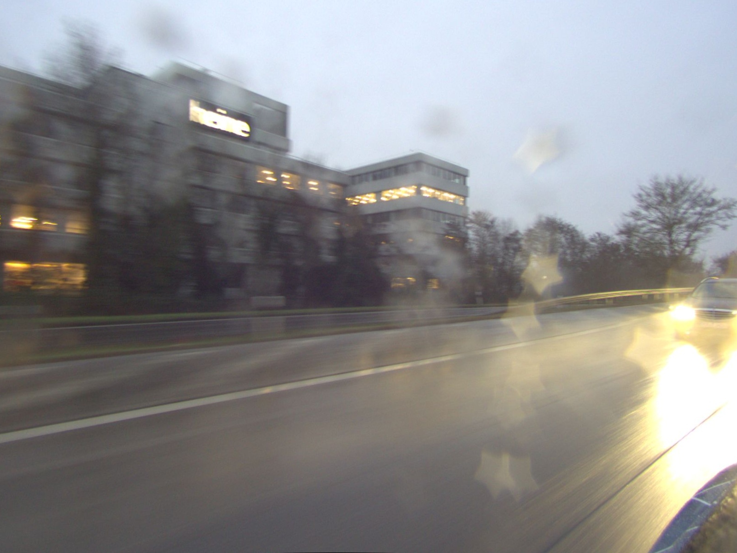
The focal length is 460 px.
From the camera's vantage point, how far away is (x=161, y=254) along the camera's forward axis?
2449cm

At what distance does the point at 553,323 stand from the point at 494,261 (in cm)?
3886

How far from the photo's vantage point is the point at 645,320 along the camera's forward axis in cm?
1583

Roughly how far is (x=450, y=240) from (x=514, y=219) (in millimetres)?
18634

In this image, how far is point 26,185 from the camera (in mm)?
21937

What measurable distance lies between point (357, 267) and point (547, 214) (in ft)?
122

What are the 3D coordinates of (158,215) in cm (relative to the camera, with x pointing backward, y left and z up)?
(-2540, 1201, 335)

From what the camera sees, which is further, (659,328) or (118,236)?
(118,236)

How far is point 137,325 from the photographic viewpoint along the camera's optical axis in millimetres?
16071

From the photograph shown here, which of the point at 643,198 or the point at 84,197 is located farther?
the point at 643,198

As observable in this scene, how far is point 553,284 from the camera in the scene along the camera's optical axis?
6092 centimetres

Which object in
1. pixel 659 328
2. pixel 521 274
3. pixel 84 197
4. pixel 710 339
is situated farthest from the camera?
pixel 521 274

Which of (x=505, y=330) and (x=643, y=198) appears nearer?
(x=505, y=330)

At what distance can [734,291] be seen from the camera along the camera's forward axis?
11.6 m

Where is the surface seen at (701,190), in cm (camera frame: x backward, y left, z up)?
(-3686, -2556, 641)

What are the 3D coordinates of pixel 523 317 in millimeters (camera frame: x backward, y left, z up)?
(-16120, -5296, -1355)

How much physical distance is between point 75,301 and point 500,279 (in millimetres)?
42505

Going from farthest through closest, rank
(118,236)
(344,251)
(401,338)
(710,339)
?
(344,251) → (118,236) → (710,339) → (401,338)

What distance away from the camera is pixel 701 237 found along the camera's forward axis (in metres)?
38.9

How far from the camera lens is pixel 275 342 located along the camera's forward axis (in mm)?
9986

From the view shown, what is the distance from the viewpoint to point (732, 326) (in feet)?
37.9

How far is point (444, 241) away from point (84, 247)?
1310 inches

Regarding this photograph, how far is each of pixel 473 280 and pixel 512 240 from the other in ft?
39.8
